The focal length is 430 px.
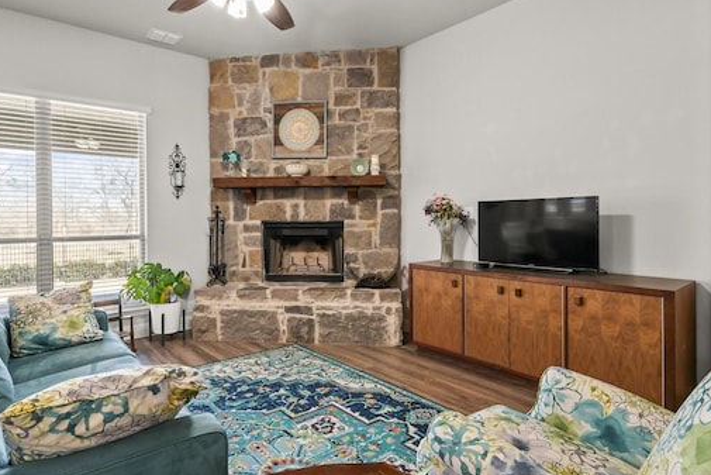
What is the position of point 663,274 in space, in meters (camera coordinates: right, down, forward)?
(1.98, 0.23, 2.96)

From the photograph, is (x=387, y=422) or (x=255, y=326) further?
(x=255, y=326)

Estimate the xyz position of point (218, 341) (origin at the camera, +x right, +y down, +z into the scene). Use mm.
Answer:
(-1352, 1019, 4135)

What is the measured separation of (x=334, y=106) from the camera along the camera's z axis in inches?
178

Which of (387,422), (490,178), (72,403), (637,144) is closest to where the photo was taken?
(72,403)

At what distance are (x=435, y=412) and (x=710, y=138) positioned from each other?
2.34m

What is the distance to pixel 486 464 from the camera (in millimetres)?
1147

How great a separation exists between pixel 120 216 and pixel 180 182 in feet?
2.30

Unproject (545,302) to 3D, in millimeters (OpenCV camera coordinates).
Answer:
(1277, 432, 3048)

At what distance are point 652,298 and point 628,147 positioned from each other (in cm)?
109

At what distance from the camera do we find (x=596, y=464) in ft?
4.45

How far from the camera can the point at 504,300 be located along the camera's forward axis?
326 centimetres

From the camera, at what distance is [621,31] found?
305cm

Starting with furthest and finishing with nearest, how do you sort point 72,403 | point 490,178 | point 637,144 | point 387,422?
point 490,178
point 637,144
point 387,422
point 72,403

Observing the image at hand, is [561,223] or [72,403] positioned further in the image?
[561,223]

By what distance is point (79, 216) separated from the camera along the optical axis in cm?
383

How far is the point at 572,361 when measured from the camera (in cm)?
294

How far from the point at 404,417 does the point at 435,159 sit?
254cm

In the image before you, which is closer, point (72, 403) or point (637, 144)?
point (72, 403)

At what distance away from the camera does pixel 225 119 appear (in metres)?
4.59

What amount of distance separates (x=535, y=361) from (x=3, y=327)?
332cm

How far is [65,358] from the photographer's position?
224 centimetres

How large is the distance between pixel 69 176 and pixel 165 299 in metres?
1.46
